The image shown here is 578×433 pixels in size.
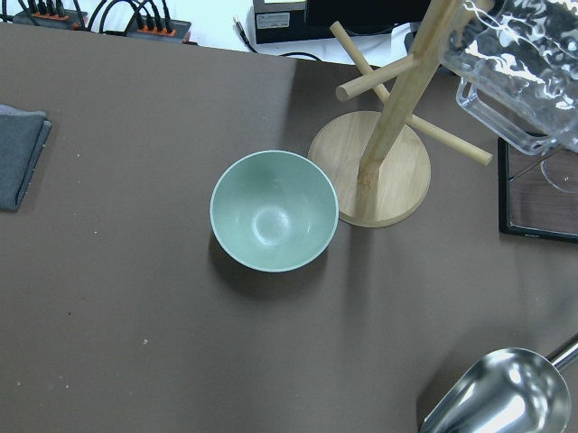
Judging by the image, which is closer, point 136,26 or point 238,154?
point 238,154

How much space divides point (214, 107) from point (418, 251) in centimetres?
30.9

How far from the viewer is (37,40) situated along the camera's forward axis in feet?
1.829

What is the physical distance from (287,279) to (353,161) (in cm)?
16.2

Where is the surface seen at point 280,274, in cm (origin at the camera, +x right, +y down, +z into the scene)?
(-1.1, 6.8, 47.3)

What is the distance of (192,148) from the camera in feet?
1.695

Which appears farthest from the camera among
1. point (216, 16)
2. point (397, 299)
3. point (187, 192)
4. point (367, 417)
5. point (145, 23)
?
point (216, 16)

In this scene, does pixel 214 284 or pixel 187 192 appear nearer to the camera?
pixel 214 284

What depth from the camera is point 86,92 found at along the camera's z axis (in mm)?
536

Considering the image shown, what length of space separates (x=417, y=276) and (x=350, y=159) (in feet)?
0.521

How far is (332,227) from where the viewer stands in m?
0.432

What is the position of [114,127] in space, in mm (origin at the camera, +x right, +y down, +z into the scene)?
(-220, -110, 522)

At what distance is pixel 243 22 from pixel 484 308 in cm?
56.2

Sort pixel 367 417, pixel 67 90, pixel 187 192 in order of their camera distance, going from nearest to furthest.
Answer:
1. pixel 367 417
2. pixel 187 192
3. pixel 67 90

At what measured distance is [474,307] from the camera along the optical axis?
46.8 centimetres

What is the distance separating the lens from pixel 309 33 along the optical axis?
2.216 feet

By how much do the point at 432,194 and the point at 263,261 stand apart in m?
0.223

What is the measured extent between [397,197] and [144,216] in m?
0.299

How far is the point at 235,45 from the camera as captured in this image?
0.677m

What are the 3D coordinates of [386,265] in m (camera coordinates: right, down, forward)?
(0.111, 0.058, 0.479)

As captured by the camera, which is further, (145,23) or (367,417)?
(145,23)

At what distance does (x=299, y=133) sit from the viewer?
0.527m

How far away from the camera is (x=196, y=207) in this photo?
49.4 centimetres
